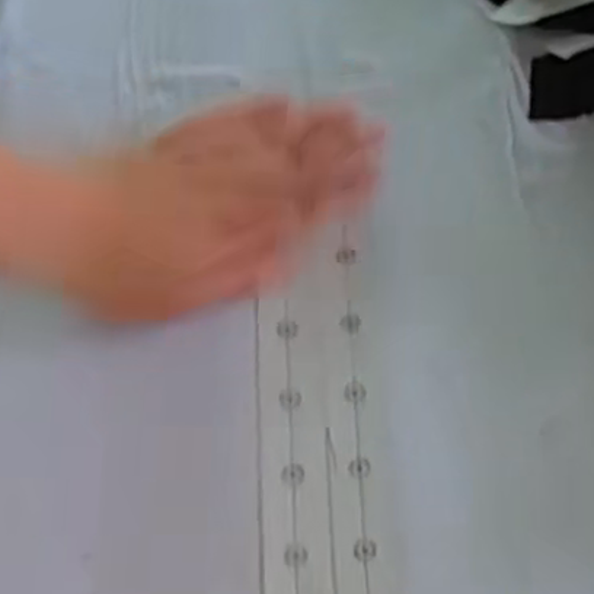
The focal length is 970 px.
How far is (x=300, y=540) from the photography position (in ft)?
1.384

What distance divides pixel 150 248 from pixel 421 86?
0.165m

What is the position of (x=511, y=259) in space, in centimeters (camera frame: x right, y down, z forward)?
(10.1, -1.8, 45.3)

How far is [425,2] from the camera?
518 millimetres

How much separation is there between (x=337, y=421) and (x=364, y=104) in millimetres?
159

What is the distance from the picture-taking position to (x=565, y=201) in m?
0.462

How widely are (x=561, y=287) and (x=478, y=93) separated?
11.2 cm

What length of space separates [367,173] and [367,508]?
157 mm

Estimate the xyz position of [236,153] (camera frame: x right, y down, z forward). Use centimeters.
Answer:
(-2.9, -6.9, 46.9)

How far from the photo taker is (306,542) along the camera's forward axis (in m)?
0.421

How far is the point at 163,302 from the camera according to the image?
439 millimetres

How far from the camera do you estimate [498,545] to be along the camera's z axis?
0.407m

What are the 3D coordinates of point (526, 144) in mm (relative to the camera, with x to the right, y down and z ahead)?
(115, -76, 478)

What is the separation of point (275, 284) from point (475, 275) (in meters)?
0.094

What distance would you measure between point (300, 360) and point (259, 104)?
127 millimetres

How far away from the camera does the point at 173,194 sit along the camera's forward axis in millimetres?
436

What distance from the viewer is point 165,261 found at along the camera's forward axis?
43.0cm

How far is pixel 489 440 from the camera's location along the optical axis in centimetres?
42.6
